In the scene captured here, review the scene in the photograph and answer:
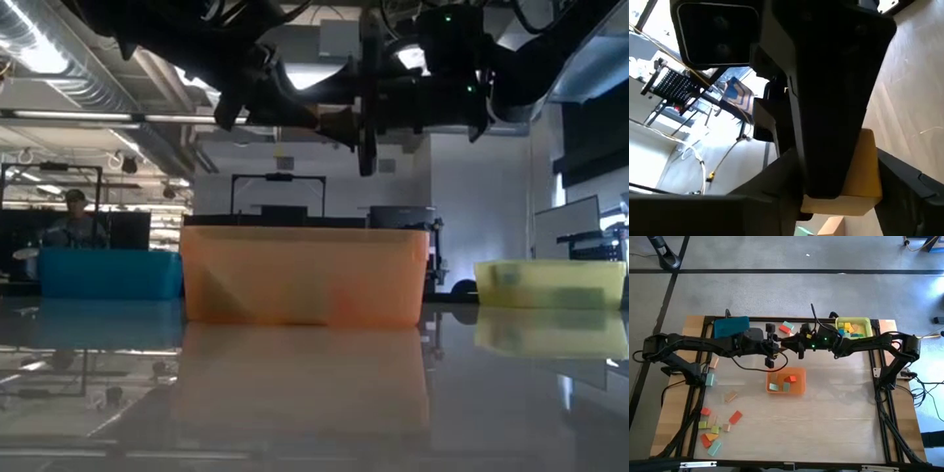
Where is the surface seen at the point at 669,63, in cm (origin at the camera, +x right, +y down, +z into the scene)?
(-114.2, -53.2, 220.9)

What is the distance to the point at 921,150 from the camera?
0.28 meters

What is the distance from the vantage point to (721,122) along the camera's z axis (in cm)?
394.6

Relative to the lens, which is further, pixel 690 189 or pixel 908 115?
pixel 690 189

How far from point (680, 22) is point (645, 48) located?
3981mm

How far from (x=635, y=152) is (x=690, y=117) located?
1227 millimetres

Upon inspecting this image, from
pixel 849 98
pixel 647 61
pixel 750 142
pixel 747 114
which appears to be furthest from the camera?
pixel 647 61

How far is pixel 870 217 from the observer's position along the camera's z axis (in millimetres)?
288

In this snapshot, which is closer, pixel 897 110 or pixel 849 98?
pixel 849 98

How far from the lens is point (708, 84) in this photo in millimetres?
2260

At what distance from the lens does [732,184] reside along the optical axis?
2.49m

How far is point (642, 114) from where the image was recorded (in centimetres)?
420.6

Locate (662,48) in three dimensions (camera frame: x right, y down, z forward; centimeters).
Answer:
(-185.9, -105.8, 341.4)

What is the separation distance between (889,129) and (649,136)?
17.292 ft

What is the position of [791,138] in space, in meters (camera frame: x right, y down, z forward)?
(0.003, 0.012, 0.128)

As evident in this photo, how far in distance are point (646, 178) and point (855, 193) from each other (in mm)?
5327

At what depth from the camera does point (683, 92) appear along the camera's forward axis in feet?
7.65

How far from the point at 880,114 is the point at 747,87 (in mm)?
2968

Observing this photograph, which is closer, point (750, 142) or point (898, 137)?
point (898, 137)

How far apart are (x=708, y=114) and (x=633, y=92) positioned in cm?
124.2

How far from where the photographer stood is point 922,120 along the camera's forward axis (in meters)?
0.30

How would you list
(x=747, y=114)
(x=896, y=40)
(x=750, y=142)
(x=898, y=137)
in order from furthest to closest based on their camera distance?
(x=747, y=114)
(x=750, y=142)
(x=896, y=40)
(x=898, y=137)

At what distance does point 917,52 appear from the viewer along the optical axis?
36.4 centimetres
